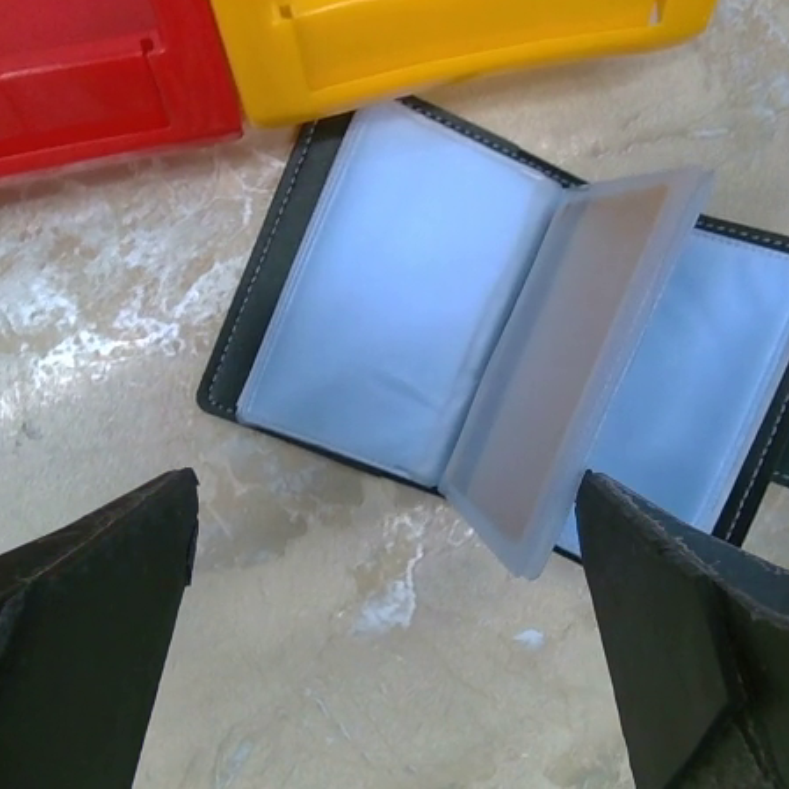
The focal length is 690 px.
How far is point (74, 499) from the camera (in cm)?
19.4
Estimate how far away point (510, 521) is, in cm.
15.4
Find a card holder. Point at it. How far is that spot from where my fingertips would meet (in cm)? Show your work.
Where the fingertips would meet: pixel (384, 486), depth ≈ 14.8 cm
Card holder: pixel (475, 324), depth ≈ 19.2 cm
Forward = object depth - fingertip depth = 19.2 - 14.8 = 4.4 cm
Right of the fingertips ≈ 2.3 cm
Down from the fingertips ≈ -3.8 cm
Total distance = √(forward² + right² + down²) = √(4.4² + 2.3² + (-3.8)²) = 6.3 cm
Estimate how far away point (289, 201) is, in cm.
18.5
